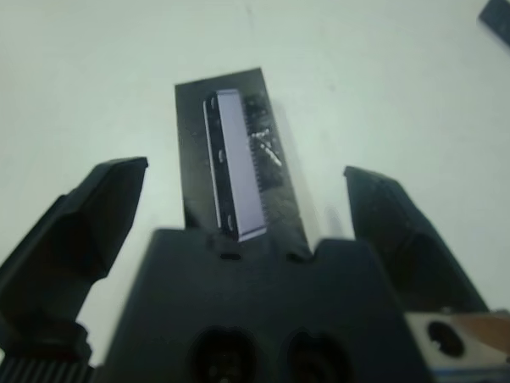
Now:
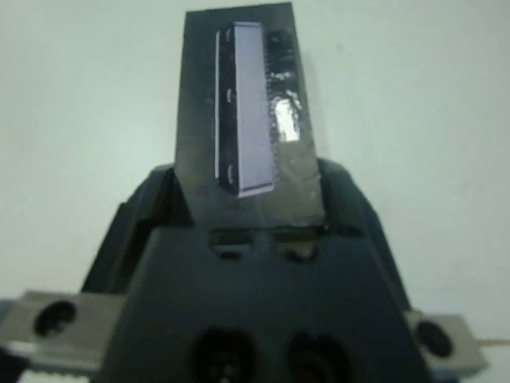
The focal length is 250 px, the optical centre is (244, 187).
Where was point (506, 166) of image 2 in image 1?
[481, 182]
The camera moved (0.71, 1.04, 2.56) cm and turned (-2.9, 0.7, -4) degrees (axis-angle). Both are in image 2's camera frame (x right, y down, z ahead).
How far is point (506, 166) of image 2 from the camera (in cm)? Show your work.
Match in image 1: (481, 182)
Lens distortion: too large to triangulate
Depth by eye: about 12.9 cm
